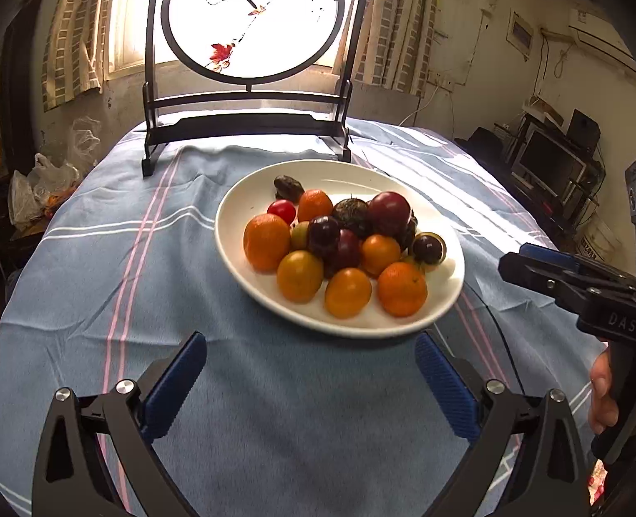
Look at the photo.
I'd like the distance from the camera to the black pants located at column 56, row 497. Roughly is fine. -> not visible
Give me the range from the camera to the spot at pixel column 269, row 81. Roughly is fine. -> 14 in
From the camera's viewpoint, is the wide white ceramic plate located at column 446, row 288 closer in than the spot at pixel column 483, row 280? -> yes
